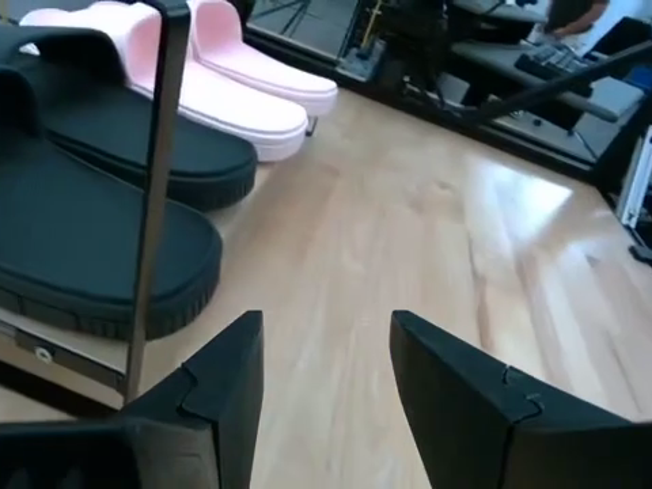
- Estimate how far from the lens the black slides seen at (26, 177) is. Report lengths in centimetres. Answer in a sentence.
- Relative to the camera, the black slides seen at (26, 177) sits at a depth of 19.1 cm.
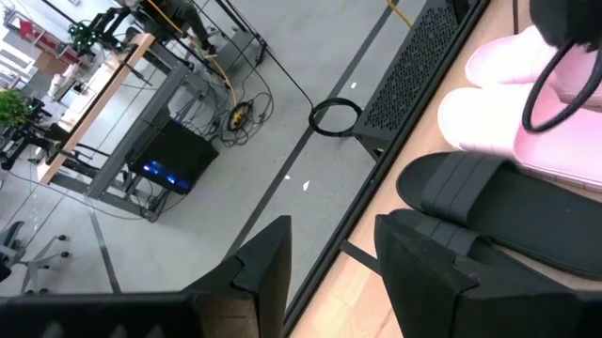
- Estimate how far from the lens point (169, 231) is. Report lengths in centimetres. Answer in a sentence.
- Relative to the camera, point (169, 231) sits at a depth of 246.9 cm.
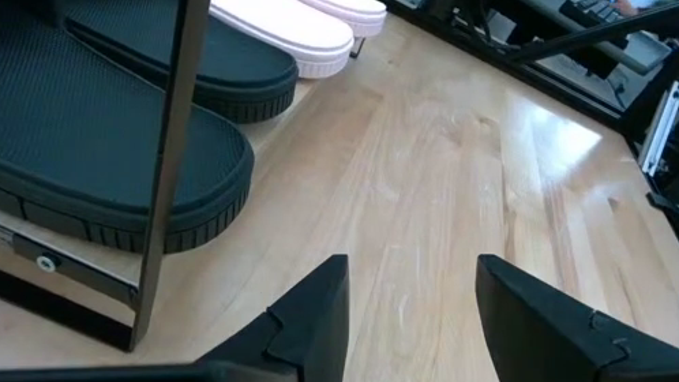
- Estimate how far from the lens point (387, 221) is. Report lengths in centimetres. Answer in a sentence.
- Relative to the camera, point (387, 221) sits at a depth of 31.2 cm.
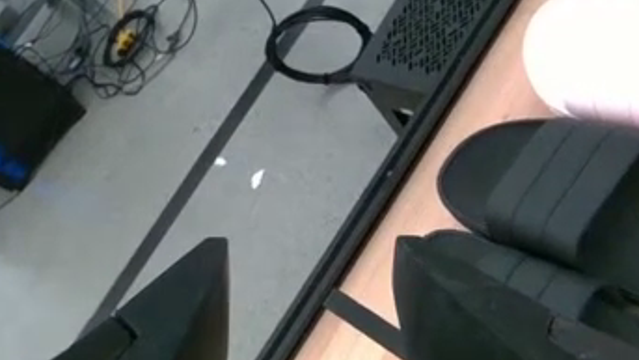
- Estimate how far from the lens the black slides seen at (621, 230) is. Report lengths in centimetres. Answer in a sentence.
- Relative to the camera, the black slides seen at (621, 230) sits at a depth of 37.1 cm.
